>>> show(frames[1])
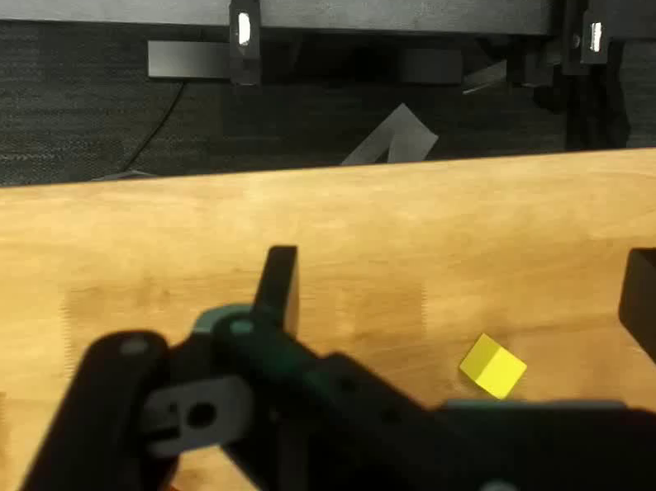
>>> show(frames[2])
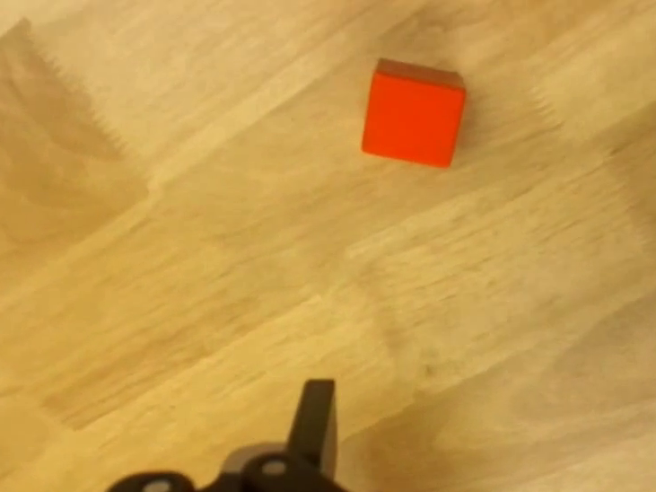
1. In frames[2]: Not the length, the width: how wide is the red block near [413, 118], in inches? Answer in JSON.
{"estimate_in": 1.3}
